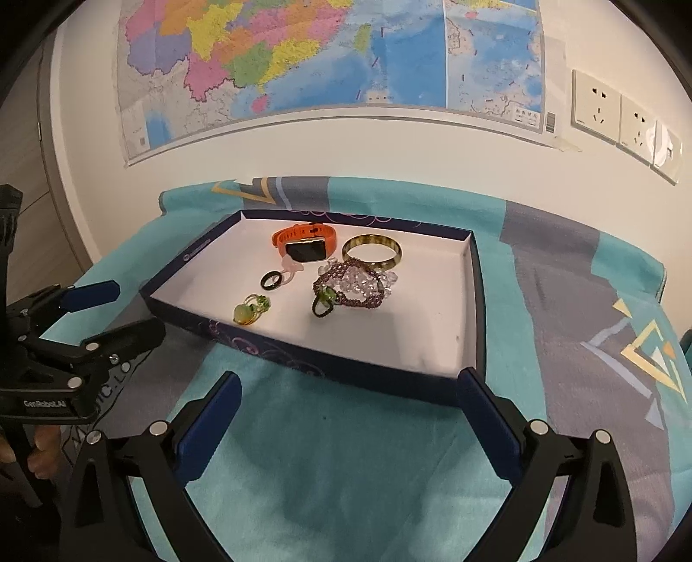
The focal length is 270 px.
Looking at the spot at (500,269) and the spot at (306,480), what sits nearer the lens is the spot at (306,480).
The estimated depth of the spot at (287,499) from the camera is 11cm.
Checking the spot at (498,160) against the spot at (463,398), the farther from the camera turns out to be the spot at (498,160).
